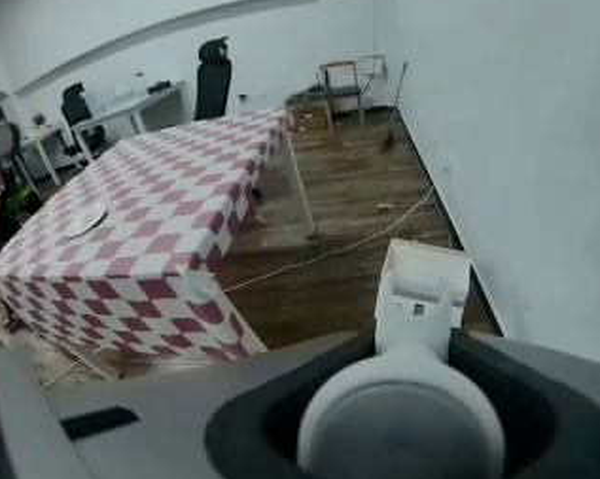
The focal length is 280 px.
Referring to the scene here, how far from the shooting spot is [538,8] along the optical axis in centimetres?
34.3

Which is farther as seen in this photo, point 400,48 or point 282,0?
point 282,0

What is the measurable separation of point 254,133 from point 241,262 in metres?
0.840

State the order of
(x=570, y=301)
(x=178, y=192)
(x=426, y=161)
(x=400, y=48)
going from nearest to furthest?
(x=570, y=301)
(x=178, y=192)
(x=426, y=161)
(x=400, y=48)

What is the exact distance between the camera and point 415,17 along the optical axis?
1.403 metres

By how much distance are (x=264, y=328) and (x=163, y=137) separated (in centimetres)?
99.5

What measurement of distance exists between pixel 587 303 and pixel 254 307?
1340mm

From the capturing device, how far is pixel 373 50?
104.06 inches

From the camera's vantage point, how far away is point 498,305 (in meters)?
0.891

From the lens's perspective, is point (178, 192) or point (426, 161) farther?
point (426, 161)

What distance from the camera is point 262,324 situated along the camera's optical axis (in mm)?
1379

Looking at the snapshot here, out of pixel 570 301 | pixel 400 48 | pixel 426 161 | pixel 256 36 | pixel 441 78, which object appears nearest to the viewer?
pixel 570 301

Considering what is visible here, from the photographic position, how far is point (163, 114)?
340.0cm

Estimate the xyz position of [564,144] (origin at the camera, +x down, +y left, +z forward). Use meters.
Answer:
(-0.183, -0.519, 0.385)

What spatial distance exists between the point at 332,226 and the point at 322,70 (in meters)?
1.937

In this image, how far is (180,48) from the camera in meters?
2.925

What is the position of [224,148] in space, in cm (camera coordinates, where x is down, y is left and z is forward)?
(-31.1, 27.9, 103.7)

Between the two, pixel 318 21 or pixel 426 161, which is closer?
pixel 426 161

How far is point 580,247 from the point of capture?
0.394 meters

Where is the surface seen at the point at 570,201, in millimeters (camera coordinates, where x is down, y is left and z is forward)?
(-61, -537, 402)

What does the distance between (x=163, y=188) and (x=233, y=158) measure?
0.767 ft

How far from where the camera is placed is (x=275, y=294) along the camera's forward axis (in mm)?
1487

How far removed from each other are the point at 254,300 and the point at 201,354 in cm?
66.0
